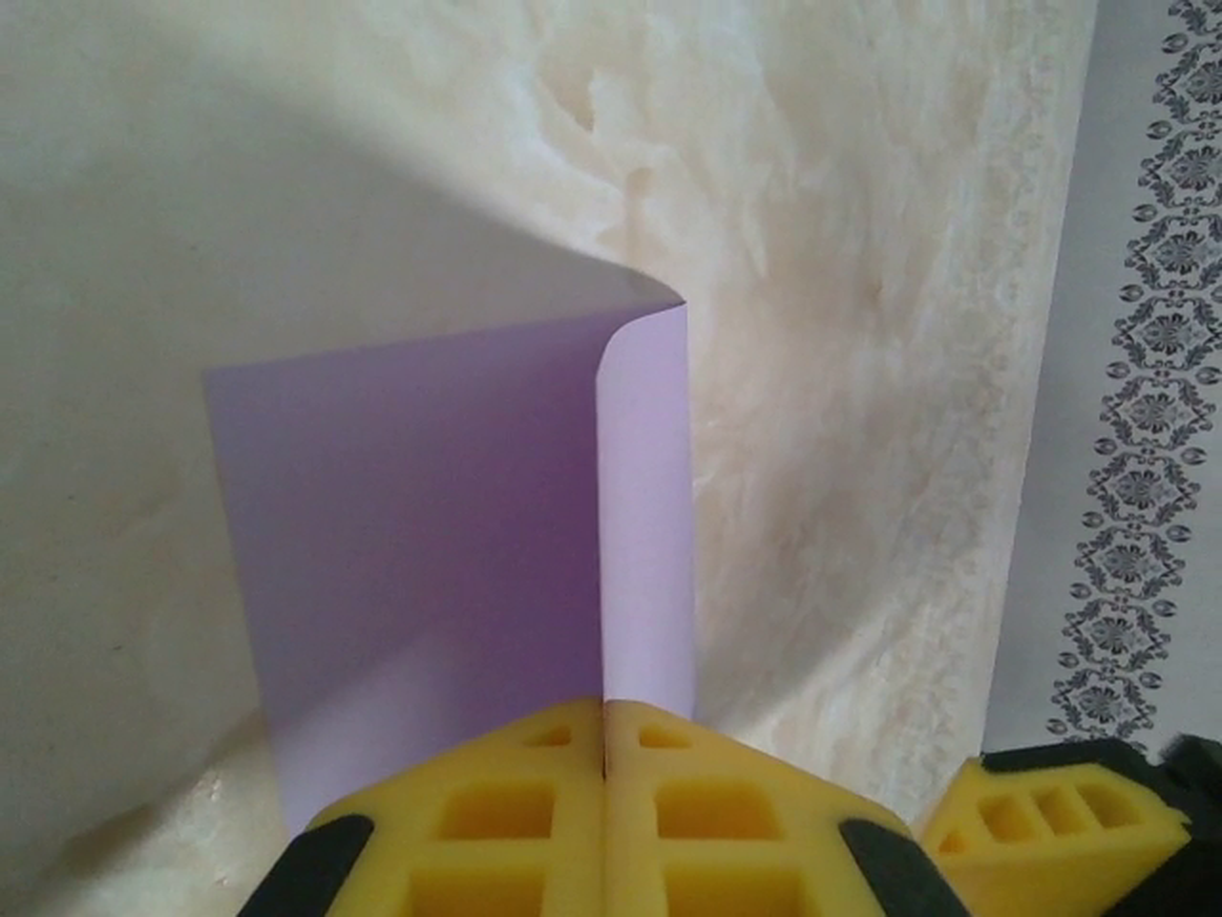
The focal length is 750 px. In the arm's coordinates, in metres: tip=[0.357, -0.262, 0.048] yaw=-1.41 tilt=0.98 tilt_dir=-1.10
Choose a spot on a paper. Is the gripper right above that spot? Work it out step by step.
Paper: at (422, 516)
Where the gripper would land: (430, 669)
Error right in the image ≈ -0.001 m
Error up in the image ≈ 0.024 m
Image right, in the arm's axes = (cos(yaw), sin(yaw)) = (cos(-1.41), sin(-1.41)) = (0.160, -0.987)
Image up, in the arm's axes = (-sin(yaw), cos(yaw)) = (0.987, 0.160)
Move = error right · image right + error up · image up = -0.001 · (0.160, -0.987) + 0.024 · (0.987, 0.160) = (0.024, 0.005) m
Target = tip + move = (0.357, -0.262) + (0.024, 0.005) = (0.381, -0.257) m
Distance to move = √(0.024² + 0.005²) = 0.025 m
Lined up (within 0.02 m)? 0.025 ≥ 0.02, so no
